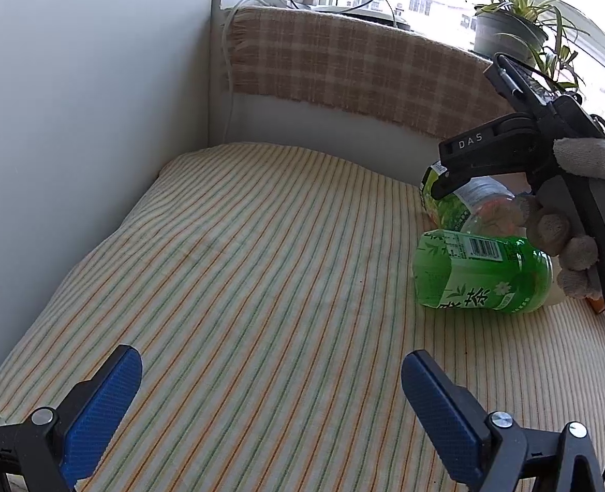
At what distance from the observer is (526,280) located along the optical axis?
205mm

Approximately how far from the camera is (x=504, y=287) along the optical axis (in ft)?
0.680

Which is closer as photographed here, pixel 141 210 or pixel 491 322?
pixel 491 322

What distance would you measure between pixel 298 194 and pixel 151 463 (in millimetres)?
271

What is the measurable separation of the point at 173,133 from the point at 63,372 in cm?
32.9

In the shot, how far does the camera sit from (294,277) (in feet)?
0.767

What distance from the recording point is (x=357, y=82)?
1.255 ft

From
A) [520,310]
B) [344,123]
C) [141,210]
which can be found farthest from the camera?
[344,123]

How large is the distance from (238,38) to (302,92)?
0.122 metres

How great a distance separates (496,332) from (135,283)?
0.936 ft

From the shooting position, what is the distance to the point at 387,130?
416 mm

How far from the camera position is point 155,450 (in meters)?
0.122

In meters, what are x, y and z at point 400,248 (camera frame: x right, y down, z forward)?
(0.091, 0.002, 0.287)

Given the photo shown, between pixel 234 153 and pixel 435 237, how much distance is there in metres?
0.271

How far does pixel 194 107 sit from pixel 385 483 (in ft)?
1.557

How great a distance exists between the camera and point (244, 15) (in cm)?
35.3

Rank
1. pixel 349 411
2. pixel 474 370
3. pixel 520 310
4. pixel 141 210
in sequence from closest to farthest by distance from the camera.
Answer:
1. pixel 349 411
2. pixel 474 370
3. pixel 520 310
4. pixel 141 210

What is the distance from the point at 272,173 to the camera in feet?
1.156

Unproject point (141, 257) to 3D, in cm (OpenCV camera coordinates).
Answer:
(-12.0, 0.8, 21.7)

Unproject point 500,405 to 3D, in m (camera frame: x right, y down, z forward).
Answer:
(0.144, 0.109, 0.173)

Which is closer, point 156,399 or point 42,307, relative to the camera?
point 156,399

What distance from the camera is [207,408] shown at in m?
0.148

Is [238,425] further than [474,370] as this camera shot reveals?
No
